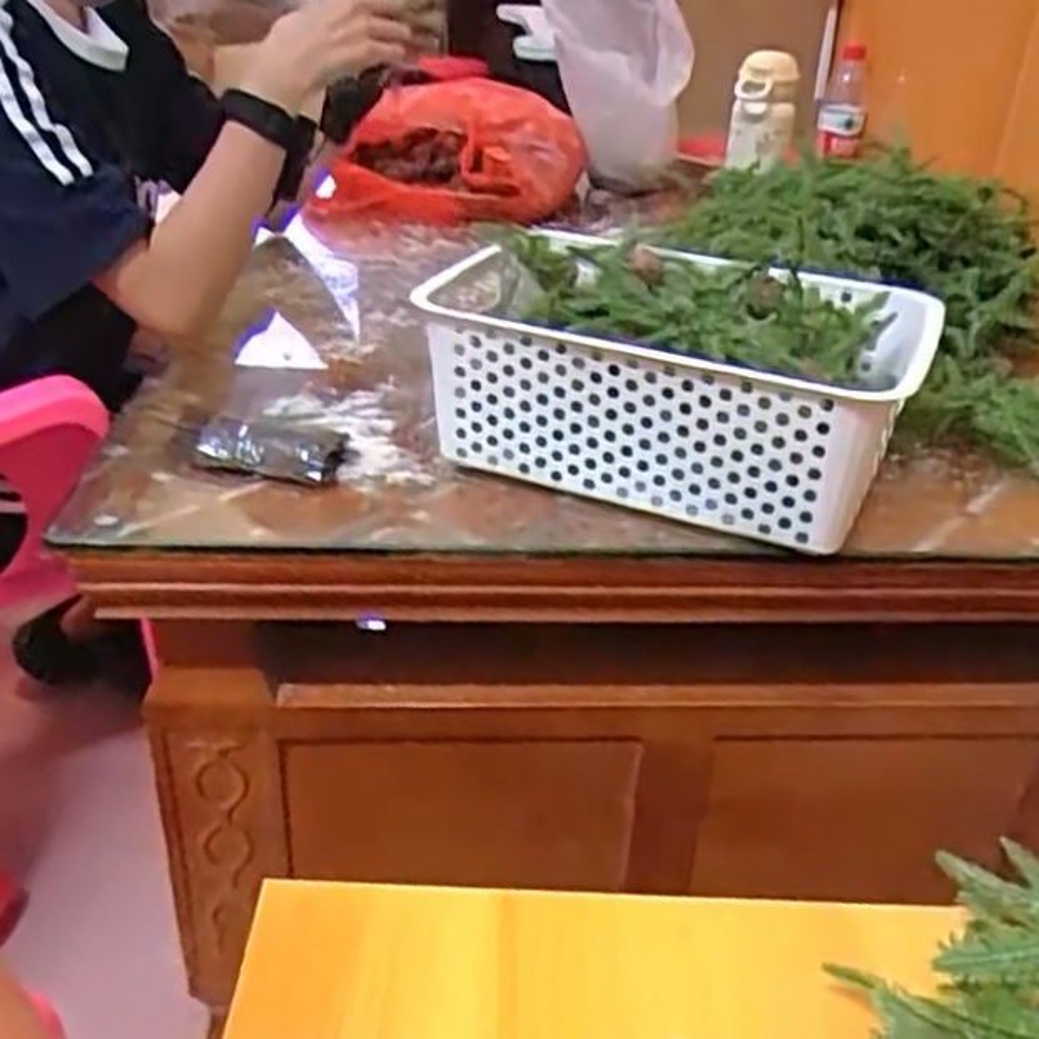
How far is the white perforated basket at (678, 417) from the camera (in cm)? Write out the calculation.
Endpoints: (410, 294), (923, 385)
Actual size ≈ 34.7 cm
Apparent size = √((923 − 410)² + (385 − 294)²) = 521 px
Focal length ≈ 1080 px
Distance from the camera = focal length × actual size ÷ apparent size = 1080 × 34.7 ÷ 521 = 71.9 cm
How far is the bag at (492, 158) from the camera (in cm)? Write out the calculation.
Endpoints: (332, 163), (585, 161)
Actual size ≈ 31.5 cm
Apparent size = √((585 − 332)² + (163 − 161)²) = 253 px
Distance from the camera = focal length × actual size ÷ apparent size = 1080 × 31.5 ÷ 253 = 134.5 cm
